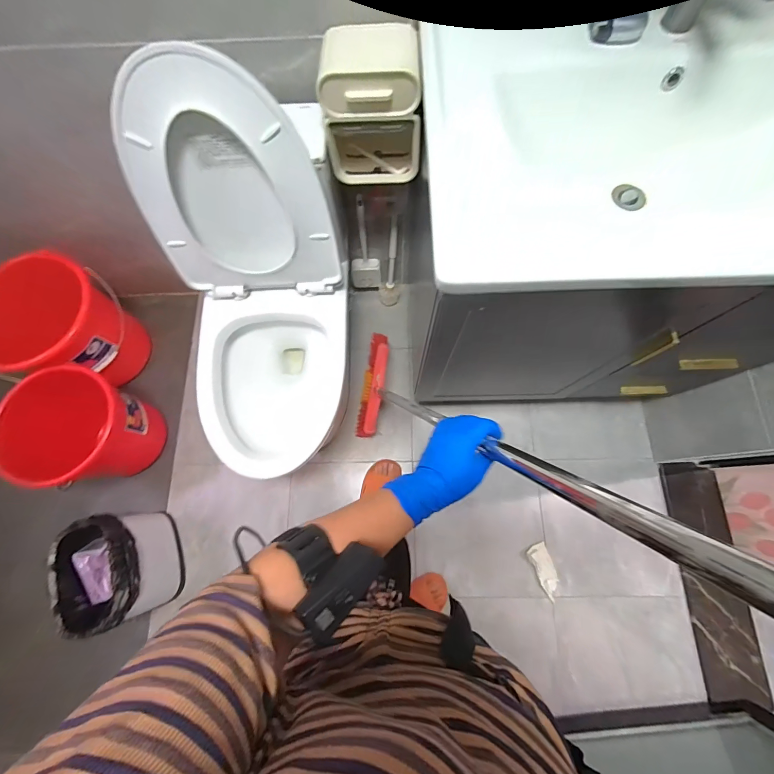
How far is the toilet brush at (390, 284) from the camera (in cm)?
118.9
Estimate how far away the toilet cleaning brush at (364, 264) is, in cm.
113.0
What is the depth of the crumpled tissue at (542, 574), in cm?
107.2
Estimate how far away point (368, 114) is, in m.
0.63
